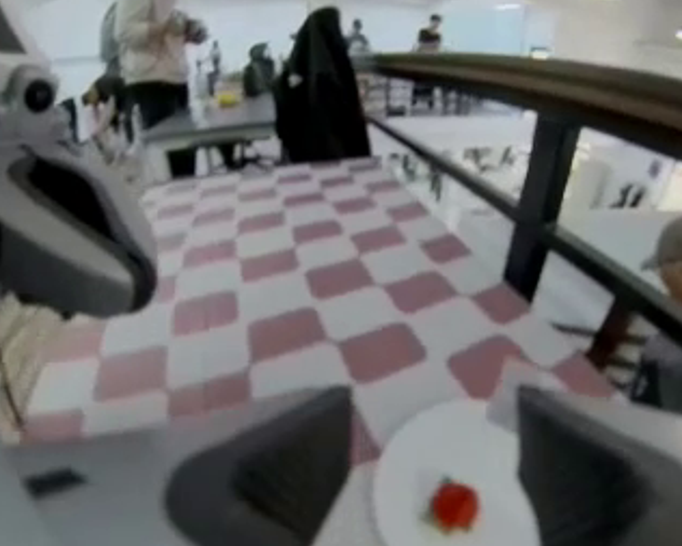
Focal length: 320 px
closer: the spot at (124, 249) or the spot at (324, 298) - the spot at (124, 249)
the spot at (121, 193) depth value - 16 cm
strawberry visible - yep
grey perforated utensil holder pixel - no grey perforated utensil holder visible
